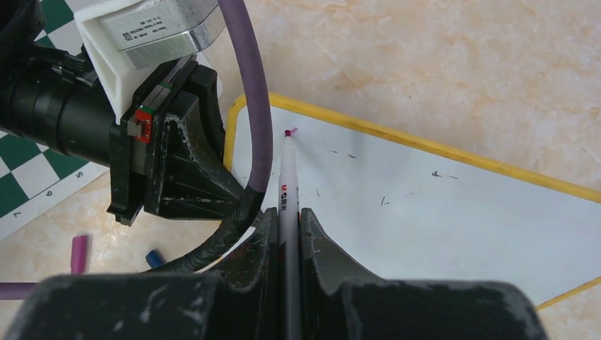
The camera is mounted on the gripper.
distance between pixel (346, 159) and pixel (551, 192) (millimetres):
128
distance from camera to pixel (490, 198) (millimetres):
198
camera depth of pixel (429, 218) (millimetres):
220
